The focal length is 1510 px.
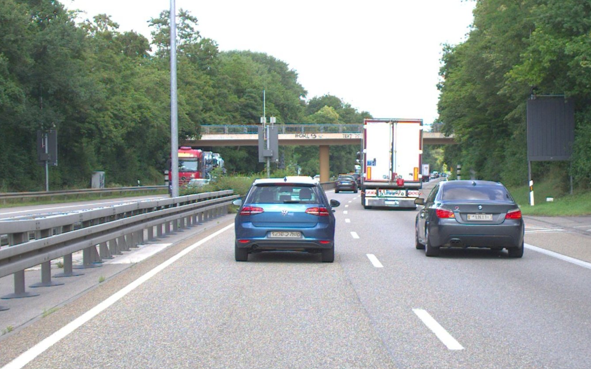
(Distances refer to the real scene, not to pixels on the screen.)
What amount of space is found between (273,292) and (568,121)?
50.3m

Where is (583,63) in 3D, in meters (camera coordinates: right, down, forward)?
(12.44, -5.19, 65.15)

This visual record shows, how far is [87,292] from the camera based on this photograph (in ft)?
63.2

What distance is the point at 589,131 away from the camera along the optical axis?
222ft

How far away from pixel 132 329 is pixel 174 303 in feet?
10.1

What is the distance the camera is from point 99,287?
20.1m

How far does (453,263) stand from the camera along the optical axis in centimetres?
2576

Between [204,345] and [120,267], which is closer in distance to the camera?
[204,345]

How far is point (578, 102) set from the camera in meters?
67.8

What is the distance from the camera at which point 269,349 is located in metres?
13.1

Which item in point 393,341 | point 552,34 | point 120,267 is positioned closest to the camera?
point 393,341

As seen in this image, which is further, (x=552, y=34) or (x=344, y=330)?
(x=552, y=34)

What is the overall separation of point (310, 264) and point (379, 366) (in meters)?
12.8

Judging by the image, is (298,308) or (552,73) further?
(552,73)

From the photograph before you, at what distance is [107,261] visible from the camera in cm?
2562

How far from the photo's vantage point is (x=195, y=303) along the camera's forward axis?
17762mm

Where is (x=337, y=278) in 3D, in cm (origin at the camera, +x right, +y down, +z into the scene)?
(61, 136, 2211)

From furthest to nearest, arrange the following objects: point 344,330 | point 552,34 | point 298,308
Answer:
point 552,34 > point 298,308 > point 344,330

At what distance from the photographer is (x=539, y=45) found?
70.3 meters

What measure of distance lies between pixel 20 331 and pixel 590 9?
49.5 meters

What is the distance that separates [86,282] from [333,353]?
9.11 m

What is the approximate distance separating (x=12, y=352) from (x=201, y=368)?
74.3 inches

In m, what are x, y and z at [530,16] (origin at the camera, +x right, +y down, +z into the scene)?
(11.13, -7.92, 71.51)
